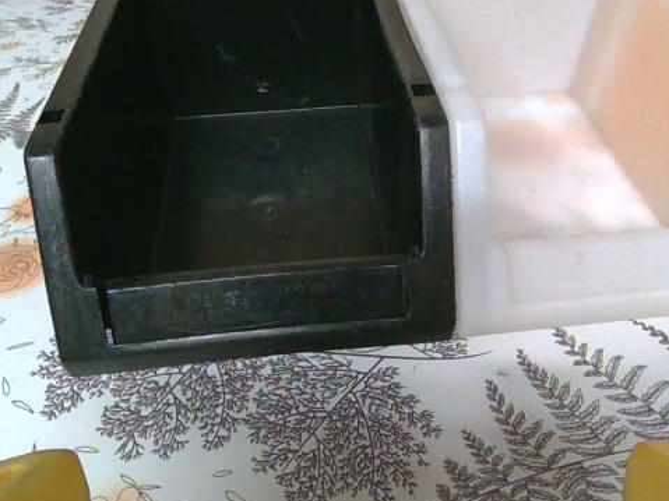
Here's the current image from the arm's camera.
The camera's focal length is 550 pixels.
Tell me whether the spot at x=421, y=338 is closer to the camera than the spot at x=172, y=11. (yes/no) Yes
Is the spot at x=584, y=367 located more distant from the camera compared to the spot at x=345, y=62? (yes/no) No
What distance separates the spot at x=530, y=300 from the camera in cm? About 17.1 centimetres
is the spot at x=152, y=161 further away than 48 centimetres from cam
(yes/no) No
The spot at x=636, y=204 — depth in cm? About 24.5 centimetres
Straight-line distance, the spot at x=530, y=300 to the spot at x=345, y=62 in cm? About 16.8 centimetres
